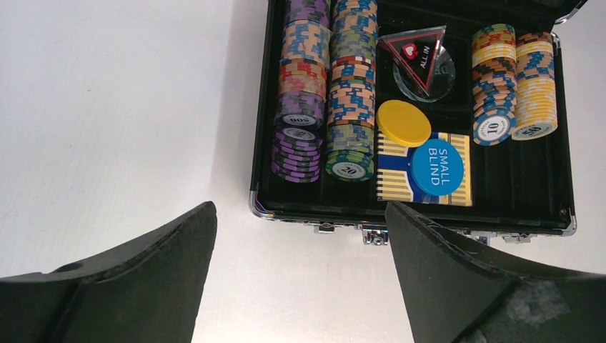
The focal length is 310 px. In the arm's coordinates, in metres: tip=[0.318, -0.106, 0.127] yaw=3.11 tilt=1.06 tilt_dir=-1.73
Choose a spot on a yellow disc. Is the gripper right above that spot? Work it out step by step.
Yellow disc: pixel (404, 125)
Spot straight below the gripper: (278, 214)
Offset right in the image ≈ 0.108 m
Offset up in the image ≈ 0.076 m
Image right, in the arm's axes = (cos(yaw), sin(yaw)) = (cos(3.11), sin(3.11)) = (-1.000, 0.032)
Image up, in the arm's axes = (-sin(yaw), cos(yaw)) = (-0.032, -1.000)
Move = offset right × image right + offset up × image up = 0.108 × (-1.000, 0.032) + 0.076 × (-0.032, -1.000) = (-0.110, -0.073) m
Target = tip + move = (0.318, -0.106) + (-0.110, -0.073) = (0.208, -0.179) m
Distance to move = √((-0.110)² + (-0.073)²) = 0.132 m
Lined up (within 0.02 m)? 0.132 ≥ 0.02, so no
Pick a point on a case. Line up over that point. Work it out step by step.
Case: pixel (522, 207)
Spot straight below the gripper: (278, 214)
Offset right in the image ≈ 0.235 m
Offset up in the image ≈ 0.008 m
Image right, in the arm's axes = (cos(yaw), sin(yaw)) = (cos(3.11), sin(3.11)) = (-1.000, 0.032)
Image up, in the arm's axes = (-sin(yaw), cos(yaw)) = (-0.032, -1.000)
Move = offset right × image right + offset up × image up = 0.235 × (-1.000, 0.032) + 0.008 × (-0.032, -1.000) = (-0.235, 0.000) m
Target = tip + move = (0.318, -0.106) + (-0.235, 0.000) = (0.083, -0.106) m
Distance to move = √((-0.235)² + 0.000²) = 0.235 m
Lined up before the move (within 0.02 m)? 0.235 ≥ 0.02, so no
